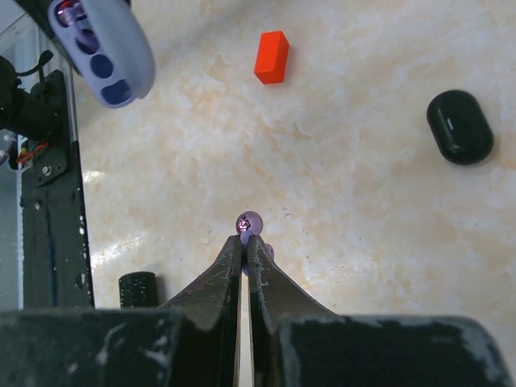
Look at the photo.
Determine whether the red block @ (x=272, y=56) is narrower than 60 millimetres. yes
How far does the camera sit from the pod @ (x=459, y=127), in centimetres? about 27.9 centimetres
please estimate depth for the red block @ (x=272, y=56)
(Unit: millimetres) about 372 millimetres
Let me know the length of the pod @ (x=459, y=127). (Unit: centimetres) about 6.6 centimetres
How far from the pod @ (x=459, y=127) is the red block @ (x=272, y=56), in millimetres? about 198 millimetres
